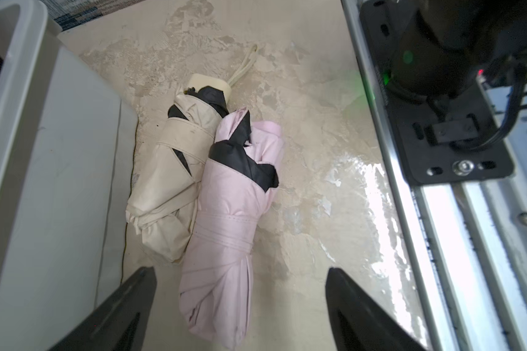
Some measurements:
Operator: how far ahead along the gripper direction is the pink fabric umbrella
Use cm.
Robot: Around 8.0cm
